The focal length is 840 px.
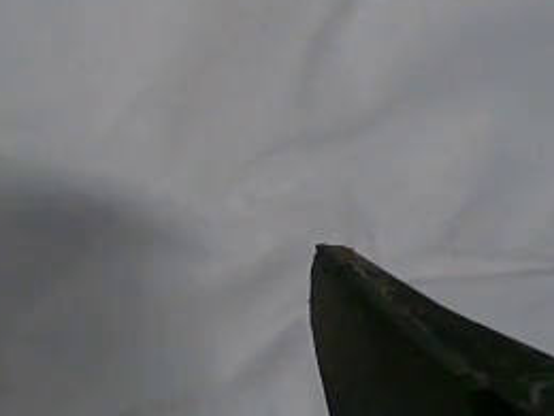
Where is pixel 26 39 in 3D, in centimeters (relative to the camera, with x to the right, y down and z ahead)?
(-5.7, -3.9, 18.5)

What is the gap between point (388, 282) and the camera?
0.128 m

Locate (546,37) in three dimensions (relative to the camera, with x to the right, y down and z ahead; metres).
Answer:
(0.085, -0.055, 0.289)

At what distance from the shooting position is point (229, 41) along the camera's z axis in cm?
21.8

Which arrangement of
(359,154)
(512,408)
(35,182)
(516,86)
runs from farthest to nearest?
(516,86) → (359,154) → (35,182) → (512,408)

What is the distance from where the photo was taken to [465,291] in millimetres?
307

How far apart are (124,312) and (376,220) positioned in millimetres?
87

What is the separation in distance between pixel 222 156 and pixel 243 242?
0.090ft

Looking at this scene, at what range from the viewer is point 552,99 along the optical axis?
11.85 inches

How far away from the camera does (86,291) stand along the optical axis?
21.6cm

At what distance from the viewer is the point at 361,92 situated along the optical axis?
0.820 ft

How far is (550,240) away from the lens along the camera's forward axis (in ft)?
1.068

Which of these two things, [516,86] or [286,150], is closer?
[286,150]

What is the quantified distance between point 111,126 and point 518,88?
0.146 m

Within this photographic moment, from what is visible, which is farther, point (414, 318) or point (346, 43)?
point (346, 43)

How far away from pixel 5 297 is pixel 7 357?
0.017m

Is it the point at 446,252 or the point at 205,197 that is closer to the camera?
the point at 205,197

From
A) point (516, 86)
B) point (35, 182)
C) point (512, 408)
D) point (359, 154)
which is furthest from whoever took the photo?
point (516, 86)

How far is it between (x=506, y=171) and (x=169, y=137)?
13.1 centimetres

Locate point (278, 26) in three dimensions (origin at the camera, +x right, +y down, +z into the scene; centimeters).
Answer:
(0.0, -4.8, 22.5)

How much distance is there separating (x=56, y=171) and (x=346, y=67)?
0.296 ft

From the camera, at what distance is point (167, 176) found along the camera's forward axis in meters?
0.220

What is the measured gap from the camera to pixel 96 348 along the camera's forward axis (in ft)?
0.733
